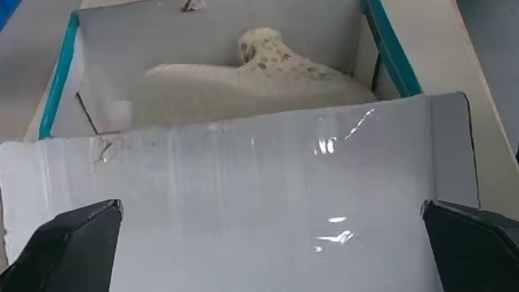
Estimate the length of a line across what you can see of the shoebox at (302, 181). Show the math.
True size ~ 23.9 cm
Edge pixels: (4, 211), (474, 165)
Size in the image = sqrt((474 - 4)**2 + (211 - 165)**2) = 472 px
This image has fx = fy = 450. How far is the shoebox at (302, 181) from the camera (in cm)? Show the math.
Depth = focal length * true size / size in the image = 450 * 23.9 / 472 = 22.8 cm
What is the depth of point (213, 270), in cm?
24.0
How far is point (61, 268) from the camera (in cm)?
6.9
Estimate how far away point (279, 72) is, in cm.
29.6
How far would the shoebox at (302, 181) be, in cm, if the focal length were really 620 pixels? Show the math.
Depth = focal length * true size / size in the image = 620 * 23.9 / 472 = 31.4 cm
